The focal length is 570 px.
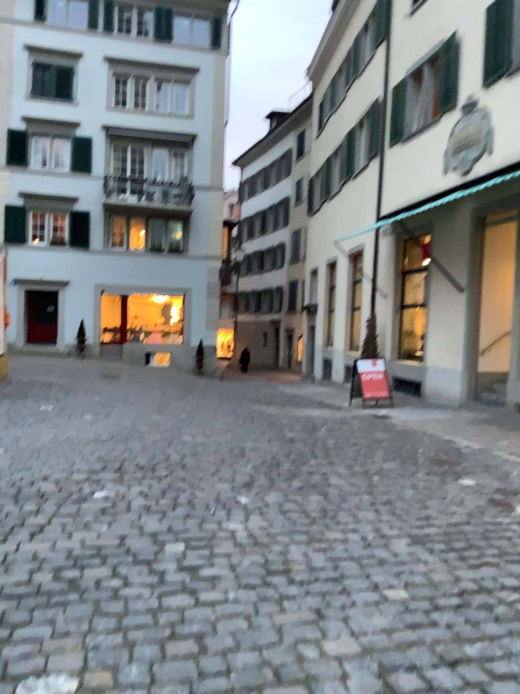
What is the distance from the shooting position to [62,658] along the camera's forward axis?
7.32ft

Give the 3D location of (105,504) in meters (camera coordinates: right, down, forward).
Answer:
(-1.12, 1.21, 4.20)

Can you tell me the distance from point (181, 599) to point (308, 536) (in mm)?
1252

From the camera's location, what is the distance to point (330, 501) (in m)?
4.72

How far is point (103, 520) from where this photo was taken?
385cm

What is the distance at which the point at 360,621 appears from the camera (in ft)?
8.75

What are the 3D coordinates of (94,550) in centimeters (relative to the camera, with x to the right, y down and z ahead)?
(-95, 123, 333)

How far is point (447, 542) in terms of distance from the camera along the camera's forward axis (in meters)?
3.84

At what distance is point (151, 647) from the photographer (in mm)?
2346

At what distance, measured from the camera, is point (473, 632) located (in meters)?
2.63

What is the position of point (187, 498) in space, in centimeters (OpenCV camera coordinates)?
(-56, 125, 448)

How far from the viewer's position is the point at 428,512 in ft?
14.9

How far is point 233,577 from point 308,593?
421mm

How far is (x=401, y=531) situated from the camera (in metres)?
4.04
